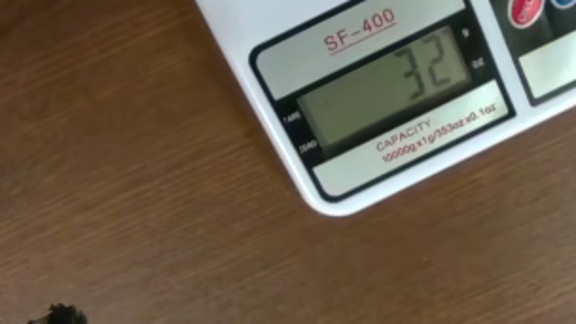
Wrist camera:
Question: From this vantage point, how far off is the spot at (315,105), in mm?
Answer: 189 millimetres

Question: Which one is less deep in the scene, the scale at (410,4) or the spot at (387,243)?
Answer: The scale at (410,4)

Question: How far do you reckon the spot at (315,105) is from the spot at (184,150), in mm?
Answer: 52 millimetres

Question: Tell me whether the spot at (387,91) is closer to the camera than the spot at (177,220).
Answer: Yes

Question: Please report the distance between the lens and the spot at (402,179). Use mm.
Answer: 196 millimetres

